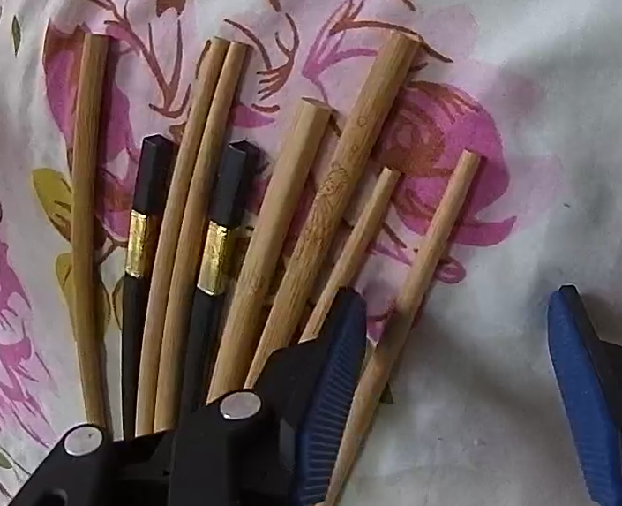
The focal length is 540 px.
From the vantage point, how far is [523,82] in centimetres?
10.4

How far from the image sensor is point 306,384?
9.0 centimetres

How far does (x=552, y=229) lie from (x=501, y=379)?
4.1cm

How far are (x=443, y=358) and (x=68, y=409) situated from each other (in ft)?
0.518

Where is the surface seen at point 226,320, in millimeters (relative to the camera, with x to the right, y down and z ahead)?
(-24, 19, 153)

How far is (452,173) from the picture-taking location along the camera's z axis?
4.57 inches

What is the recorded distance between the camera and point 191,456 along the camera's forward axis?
75 millimetres

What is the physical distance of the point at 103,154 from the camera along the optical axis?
0.157 meters

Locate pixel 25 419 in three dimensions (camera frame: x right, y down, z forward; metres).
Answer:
(-0.139, 0.080, 0.223)

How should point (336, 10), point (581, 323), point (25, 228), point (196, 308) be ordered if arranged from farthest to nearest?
point (25, 228)
point (196, 308)
point (336, 10)
point (581, 323)

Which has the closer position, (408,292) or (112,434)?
(408,292)

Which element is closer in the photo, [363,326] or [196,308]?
[363,326]

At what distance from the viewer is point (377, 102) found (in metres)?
0.115

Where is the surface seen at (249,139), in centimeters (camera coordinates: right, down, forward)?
(-1.6, -2.8, 13.5)

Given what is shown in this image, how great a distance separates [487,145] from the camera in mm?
111

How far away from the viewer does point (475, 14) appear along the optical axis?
104 millimetres

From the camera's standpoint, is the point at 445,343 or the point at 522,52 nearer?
the point at 522,52

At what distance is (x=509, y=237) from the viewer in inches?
4.54

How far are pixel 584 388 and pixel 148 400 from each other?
138mm

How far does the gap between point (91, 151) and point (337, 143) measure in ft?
0.271

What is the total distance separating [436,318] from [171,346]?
80mm

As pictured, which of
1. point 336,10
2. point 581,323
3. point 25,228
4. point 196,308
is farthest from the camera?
point 25,228
